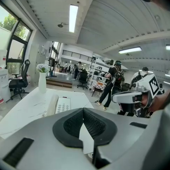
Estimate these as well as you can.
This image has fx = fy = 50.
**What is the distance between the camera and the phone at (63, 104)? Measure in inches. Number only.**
15.4

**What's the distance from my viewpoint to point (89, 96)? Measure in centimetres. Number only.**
249.5

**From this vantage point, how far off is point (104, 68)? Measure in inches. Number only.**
136.7

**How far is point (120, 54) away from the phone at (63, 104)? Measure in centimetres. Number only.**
446.9

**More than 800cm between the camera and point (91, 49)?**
No

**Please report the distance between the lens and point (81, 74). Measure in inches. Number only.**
138.6

